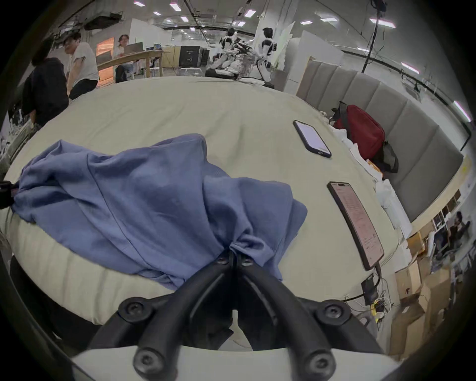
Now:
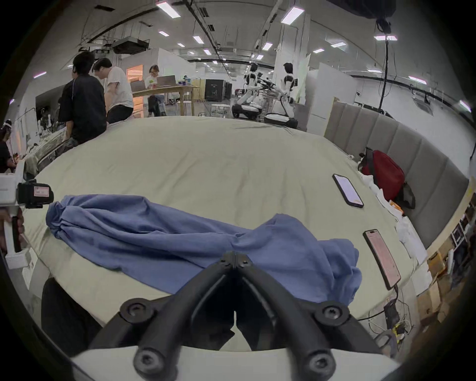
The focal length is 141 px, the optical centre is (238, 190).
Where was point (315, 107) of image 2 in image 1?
[293, 73]
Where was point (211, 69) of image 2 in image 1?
[188, 36]
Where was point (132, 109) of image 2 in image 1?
[96, 81]
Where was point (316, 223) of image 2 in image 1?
[250, 161]
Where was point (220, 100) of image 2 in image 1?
[195, 66]
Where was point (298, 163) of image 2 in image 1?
[250, 107]
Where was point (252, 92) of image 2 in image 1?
[228, 56]
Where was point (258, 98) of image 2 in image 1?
[235, 63]
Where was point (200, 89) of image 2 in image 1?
[173, 55]
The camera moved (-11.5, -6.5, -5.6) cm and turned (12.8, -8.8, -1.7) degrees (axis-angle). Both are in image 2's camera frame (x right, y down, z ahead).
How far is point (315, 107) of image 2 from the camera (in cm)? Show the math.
In image 1: (293, 73)
Lens distortion: too large to triangulate
Depth by eye ≈ 231.9 cm
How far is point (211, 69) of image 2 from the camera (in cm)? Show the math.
In image 1: (188, 36)
Lens distortion: too large to triangulate
Depth by eye ≈ 533.8 cm
